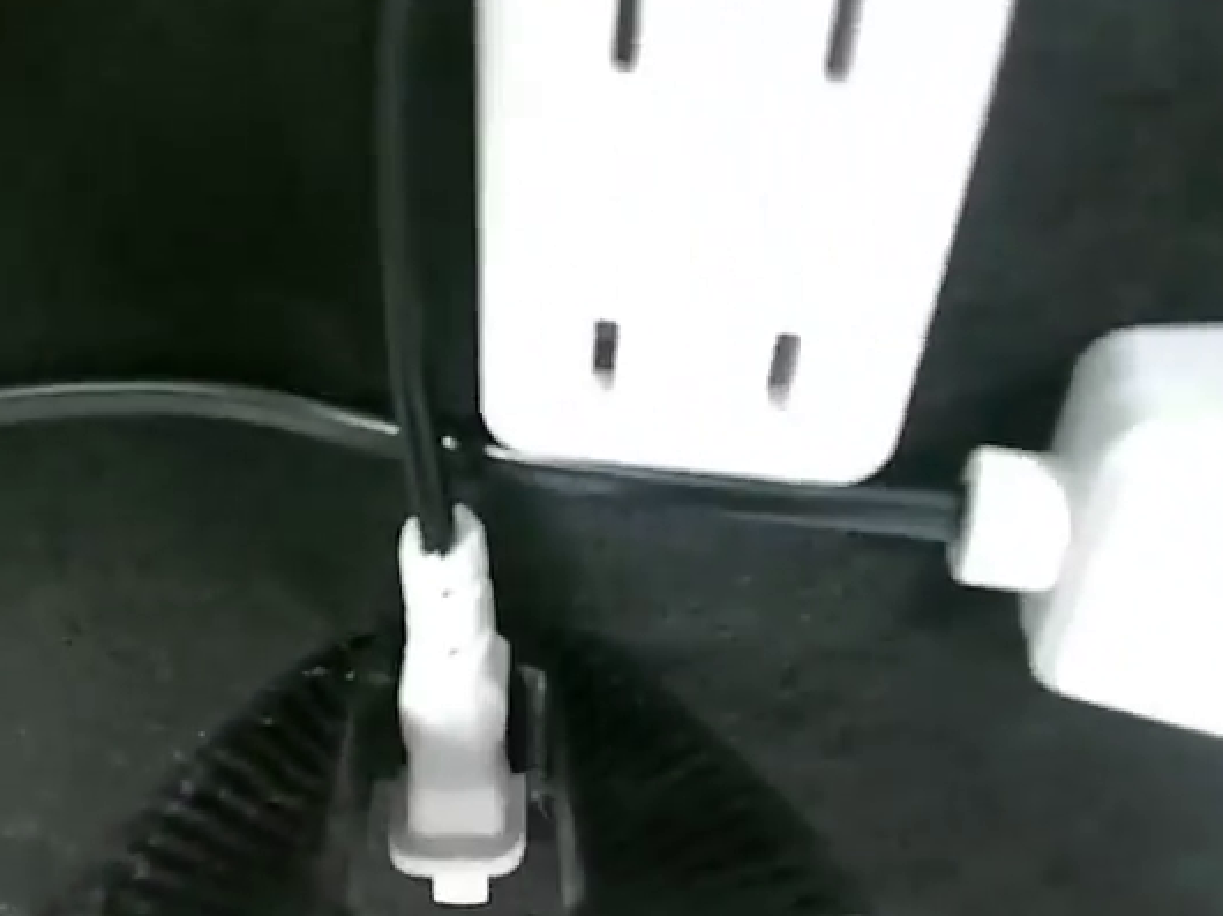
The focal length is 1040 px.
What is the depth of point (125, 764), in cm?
15.2
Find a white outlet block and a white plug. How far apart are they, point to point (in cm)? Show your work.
White outlet block: at (730, 153), depth ≈ 7.6 cm
White plug: at (1134, 536), depth ≈ 7.8 cm
Gap in the image plane ≈ 4.1 cm
Depth gap = 7.8 - 7.6 = 0.2 cm
Straight-line distance = √(gap in the image plane² + depth gap²) = √(4.1² + 0.2²) = 4.1 cm
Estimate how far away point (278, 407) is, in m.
0.103
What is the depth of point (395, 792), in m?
0.121
